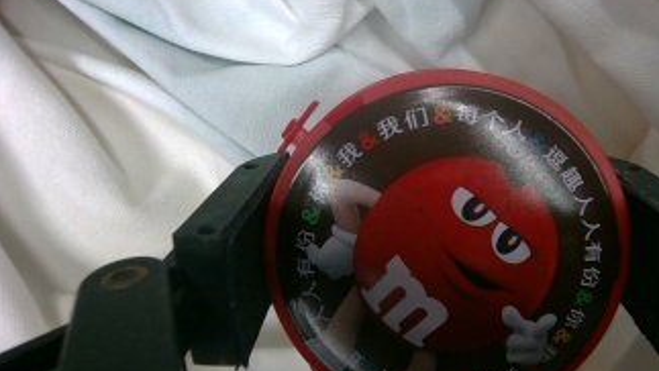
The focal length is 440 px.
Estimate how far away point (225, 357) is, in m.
0.066
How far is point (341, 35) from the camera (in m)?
0.141
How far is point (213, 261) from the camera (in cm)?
6.2
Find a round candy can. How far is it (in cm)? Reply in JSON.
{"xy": [445, 239], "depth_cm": 6.6}
